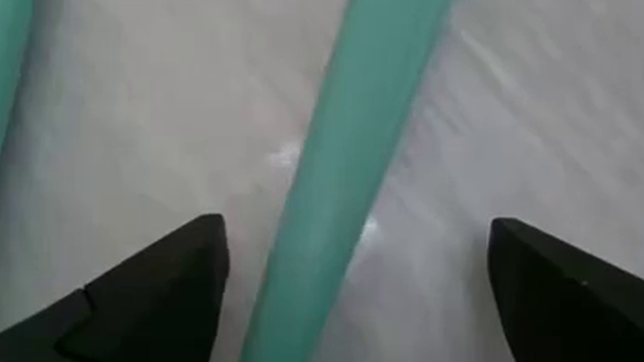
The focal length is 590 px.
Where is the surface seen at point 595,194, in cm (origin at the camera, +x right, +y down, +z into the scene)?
(5.5, 0.3, 12.1)

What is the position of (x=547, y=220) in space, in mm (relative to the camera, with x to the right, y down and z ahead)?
(45, 8, 119)

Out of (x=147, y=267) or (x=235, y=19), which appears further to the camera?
(x=235, y=19)

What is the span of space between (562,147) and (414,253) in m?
0.039

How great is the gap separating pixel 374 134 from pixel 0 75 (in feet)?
0.226

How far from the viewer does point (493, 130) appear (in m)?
0.123

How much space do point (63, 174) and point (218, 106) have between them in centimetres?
3.3

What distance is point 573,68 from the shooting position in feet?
0.418

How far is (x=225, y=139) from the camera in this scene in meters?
0.117

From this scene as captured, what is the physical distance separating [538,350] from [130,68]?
0.091m

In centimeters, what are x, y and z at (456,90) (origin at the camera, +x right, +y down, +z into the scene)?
(2.8, -1.9, 12.4)

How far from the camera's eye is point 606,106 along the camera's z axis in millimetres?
126

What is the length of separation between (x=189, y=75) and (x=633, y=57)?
0.315 feet

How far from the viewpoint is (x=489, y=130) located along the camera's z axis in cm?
12.3

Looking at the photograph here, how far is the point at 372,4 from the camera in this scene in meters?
0.114

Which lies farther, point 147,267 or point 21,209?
point 21,209

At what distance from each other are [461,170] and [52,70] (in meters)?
0.086

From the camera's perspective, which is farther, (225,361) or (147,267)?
(225,361)

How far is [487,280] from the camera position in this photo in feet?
0.378

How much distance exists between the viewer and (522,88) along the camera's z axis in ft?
0.412

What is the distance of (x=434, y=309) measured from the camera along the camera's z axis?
0.371 ft
